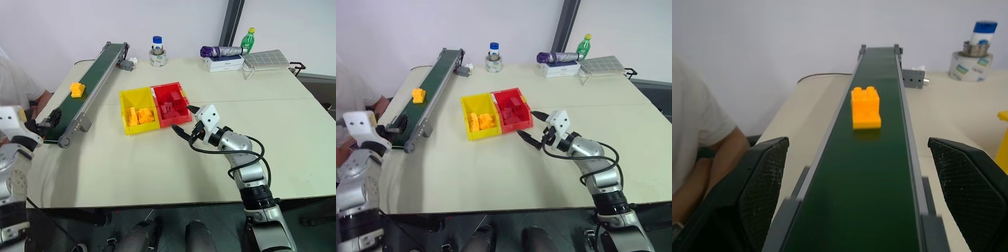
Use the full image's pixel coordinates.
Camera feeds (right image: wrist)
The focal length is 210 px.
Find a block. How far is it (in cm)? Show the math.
Pixel: (865, 108)
Edge pixels: (851, 108), (879, 107)
Apparent size = sqrt((879 - 851)^2 + (108 - 107)^2) = 28 px
Real size: about 2.9 cm
Depth = focal length * real size / apparent size = 210 * 2.9 / 28 = 21.8 cm
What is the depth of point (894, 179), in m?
0.155
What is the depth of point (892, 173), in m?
0.160
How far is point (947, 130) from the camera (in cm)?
35.3
